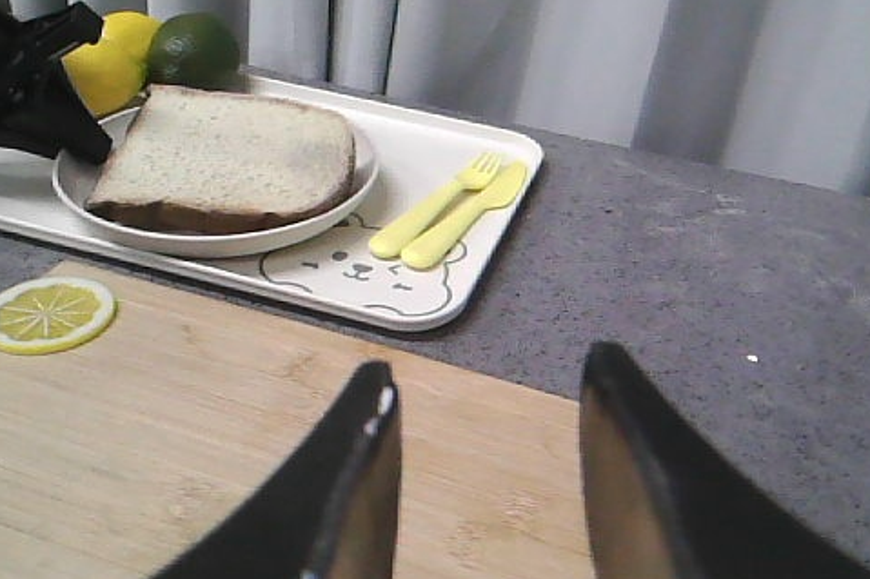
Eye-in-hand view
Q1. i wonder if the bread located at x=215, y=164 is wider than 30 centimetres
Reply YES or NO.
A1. NO

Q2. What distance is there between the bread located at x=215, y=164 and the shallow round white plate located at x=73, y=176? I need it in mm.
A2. approx. 89 millimetres

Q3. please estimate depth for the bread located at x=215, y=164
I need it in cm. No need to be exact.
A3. approx. 53 centimetres

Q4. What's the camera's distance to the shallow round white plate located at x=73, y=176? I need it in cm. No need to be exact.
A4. approx. 54 centimetres

